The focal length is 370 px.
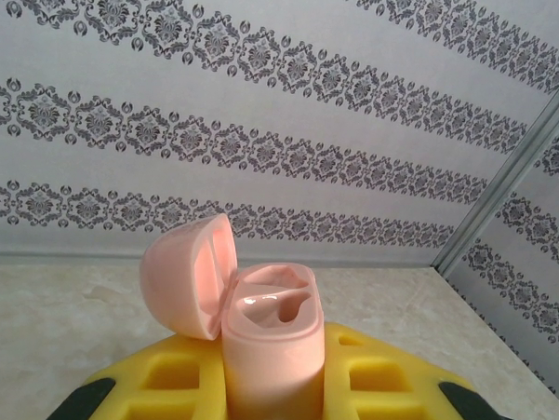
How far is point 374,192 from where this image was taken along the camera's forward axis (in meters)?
0.715

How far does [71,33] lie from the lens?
393mm

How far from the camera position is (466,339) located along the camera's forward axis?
703 mm

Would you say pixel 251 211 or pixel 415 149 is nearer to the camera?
pixel 251 211

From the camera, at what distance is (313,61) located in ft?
1.693

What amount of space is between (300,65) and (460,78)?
30.7 cm

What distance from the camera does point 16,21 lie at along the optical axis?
371mm

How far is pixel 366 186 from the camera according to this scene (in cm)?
69.9

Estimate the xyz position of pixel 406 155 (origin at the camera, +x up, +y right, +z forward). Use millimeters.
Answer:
(103, 239, 689)

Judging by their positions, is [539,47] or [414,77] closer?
[414,77]

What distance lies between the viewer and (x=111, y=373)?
6.4 cm

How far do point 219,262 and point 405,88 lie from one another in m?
0.597

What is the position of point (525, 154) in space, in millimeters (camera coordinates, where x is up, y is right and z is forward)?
(120, 529, 785)

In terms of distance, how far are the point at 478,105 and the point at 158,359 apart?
760 millimetres

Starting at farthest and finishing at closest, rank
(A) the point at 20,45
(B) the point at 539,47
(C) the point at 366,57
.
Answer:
(B) the point at 539,47, (C) the point at 366,57, (A) the point at 20,45

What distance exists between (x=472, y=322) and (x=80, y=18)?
0.843 metres

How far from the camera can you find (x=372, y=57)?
0.545 meters

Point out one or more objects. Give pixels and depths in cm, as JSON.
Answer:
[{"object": "open charging case", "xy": [272, 345], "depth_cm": 6.4}]
